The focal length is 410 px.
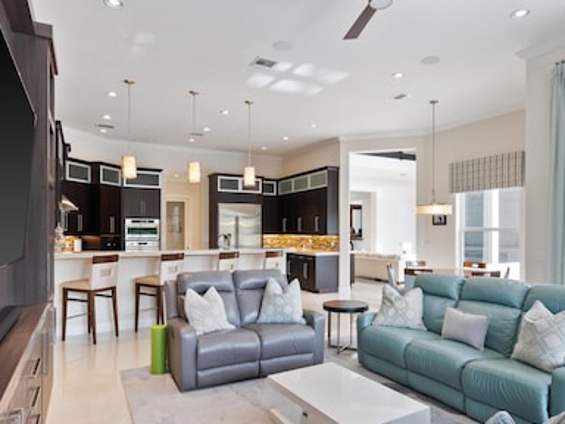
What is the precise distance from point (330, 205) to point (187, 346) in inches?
222

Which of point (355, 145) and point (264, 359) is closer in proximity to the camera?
point (264, 359)

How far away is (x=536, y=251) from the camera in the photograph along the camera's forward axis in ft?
14.3

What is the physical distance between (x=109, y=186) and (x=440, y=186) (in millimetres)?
6232

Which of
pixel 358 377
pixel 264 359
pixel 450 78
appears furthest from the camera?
pixel 450 78

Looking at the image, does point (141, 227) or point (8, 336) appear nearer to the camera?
point (8, 336)

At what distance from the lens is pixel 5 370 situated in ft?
4.74

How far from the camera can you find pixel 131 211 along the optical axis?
8.22 metres

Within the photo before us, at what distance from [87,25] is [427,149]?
19.8ft

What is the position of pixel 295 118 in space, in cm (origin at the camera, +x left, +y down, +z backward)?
(-22, -158, -718)

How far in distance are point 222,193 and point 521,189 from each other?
5.89 meters

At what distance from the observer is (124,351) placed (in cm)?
451

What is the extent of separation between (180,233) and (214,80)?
6.06m

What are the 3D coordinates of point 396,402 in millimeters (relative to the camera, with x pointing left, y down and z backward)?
(-674, 1126, -2376)

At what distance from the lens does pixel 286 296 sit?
398 cm

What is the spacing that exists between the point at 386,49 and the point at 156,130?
16.1 ft

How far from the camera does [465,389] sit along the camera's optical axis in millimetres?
2806

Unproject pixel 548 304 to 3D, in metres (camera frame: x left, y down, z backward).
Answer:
(-1.94, 0.68, -2.97)

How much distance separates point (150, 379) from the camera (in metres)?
3.64

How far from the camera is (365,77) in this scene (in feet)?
17.3

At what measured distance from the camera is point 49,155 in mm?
2952

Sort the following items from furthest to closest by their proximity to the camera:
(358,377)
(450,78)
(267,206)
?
(267,206) > (450,78) > (358,377)

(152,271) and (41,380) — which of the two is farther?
(152,271)
